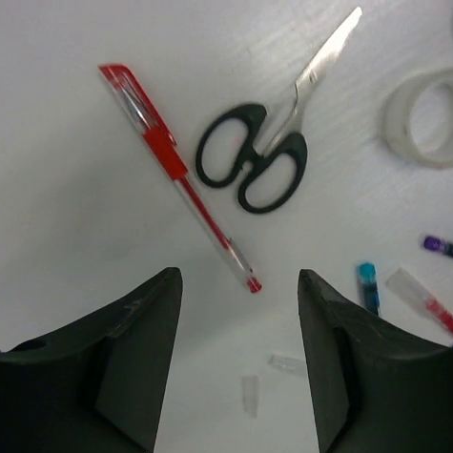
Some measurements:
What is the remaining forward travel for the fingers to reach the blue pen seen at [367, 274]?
4.5 centimeters.
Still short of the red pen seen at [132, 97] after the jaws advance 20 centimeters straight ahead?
Nope.
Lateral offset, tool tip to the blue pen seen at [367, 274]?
Right: 7.8 centimeters.
